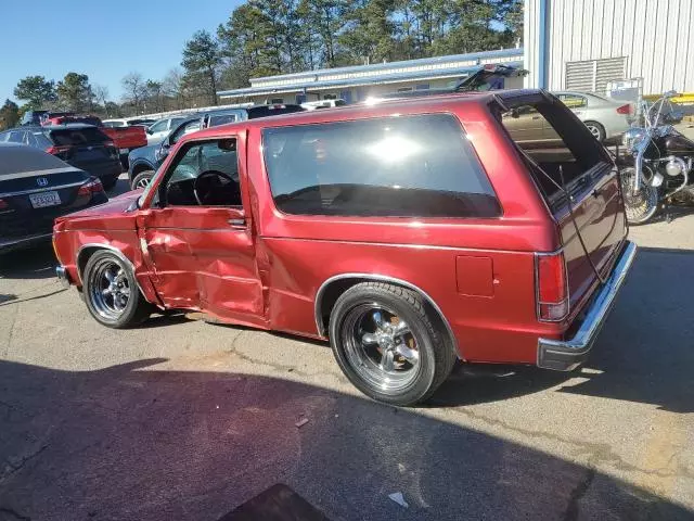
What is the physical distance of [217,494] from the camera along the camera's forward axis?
274 centimetres

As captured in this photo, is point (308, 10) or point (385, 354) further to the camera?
point (308, 10)

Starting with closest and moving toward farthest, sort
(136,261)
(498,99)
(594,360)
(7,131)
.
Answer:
(498,99) < (594,360) < (136,261) < (7,131)

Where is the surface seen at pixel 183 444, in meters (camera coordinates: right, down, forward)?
(-0.95, 1.08, 3.18)

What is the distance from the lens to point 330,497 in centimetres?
265

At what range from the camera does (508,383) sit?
11.6 feet

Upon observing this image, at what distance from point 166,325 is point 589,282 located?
359 centimetres

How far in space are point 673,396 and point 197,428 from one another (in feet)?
9.45

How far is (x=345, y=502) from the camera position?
2615mm

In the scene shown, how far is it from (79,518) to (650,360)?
3544 mm

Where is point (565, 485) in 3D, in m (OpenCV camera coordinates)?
(1.04, 1.07, 2.60)

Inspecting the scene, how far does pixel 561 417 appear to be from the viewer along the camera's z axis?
313 centimetres

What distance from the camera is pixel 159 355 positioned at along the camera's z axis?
173 inches

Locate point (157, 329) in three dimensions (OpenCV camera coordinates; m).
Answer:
(-1.70, 0.62, 4.89)

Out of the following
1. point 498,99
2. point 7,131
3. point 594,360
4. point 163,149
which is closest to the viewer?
point 498,99

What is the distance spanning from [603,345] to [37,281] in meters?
6.34

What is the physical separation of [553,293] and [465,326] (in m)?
0.50

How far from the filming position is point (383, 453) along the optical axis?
2.95 m

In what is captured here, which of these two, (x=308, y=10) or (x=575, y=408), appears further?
(x=308, y=10)

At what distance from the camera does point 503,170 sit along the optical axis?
2734 mm

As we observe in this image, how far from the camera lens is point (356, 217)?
3.19m

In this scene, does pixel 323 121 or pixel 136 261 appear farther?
pixel 136 261

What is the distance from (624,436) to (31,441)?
3.46 m
